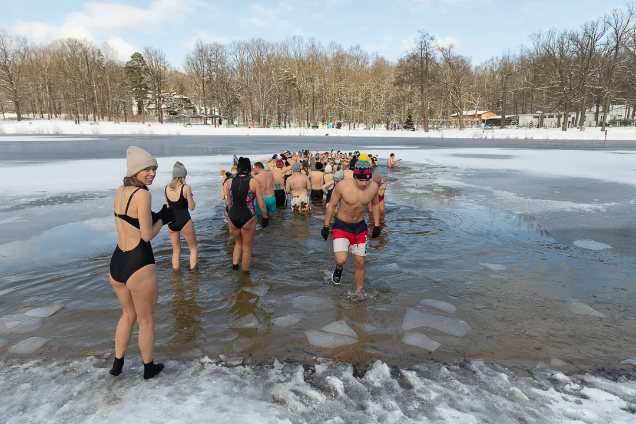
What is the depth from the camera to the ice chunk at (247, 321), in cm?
432.8
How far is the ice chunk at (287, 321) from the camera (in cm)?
438.3
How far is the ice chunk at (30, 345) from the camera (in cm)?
378.3
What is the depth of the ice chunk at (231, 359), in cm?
358.5
